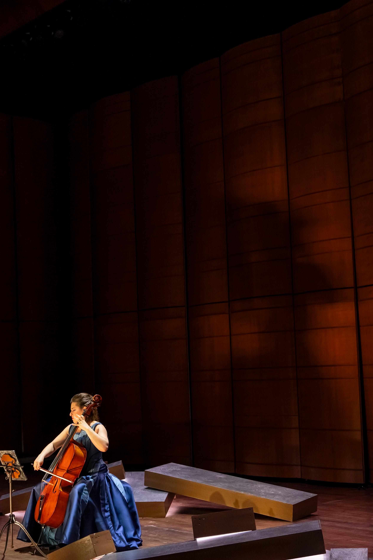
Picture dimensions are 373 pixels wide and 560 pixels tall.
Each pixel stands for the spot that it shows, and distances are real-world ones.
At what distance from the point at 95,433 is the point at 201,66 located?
5.40 m

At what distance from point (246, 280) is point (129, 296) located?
6.25 ft

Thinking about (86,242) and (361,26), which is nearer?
(361,26)

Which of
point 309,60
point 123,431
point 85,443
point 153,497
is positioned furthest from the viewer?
point 123,431

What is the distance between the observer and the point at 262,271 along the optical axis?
342 inches

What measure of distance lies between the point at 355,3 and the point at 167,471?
197 inches

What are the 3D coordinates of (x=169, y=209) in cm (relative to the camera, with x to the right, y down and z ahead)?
(-21, -87, 967)

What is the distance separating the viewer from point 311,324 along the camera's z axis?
27.2ft

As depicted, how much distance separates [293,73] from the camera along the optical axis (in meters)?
8.47

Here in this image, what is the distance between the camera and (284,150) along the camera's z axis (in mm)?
8585

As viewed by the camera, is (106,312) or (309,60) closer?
(309,60)

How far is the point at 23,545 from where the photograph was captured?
603cm

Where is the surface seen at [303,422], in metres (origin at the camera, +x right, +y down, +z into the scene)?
(1.24, 1.50, 8.34)

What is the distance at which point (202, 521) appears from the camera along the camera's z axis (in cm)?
530

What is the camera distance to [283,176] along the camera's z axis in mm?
8578

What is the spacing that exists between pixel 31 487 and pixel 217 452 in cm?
255

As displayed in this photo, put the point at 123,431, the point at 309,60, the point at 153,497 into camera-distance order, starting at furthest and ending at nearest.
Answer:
the point at 123,431, the point at 309,60, the point at 153,497

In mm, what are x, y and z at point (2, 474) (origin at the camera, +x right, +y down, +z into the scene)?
(-2379, 2501, 10161)

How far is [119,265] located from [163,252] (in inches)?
30.7

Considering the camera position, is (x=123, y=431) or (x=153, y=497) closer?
(x=153, y=497)

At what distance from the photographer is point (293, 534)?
181 inches

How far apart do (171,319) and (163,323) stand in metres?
0.13

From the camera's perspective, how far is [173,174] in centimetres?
967
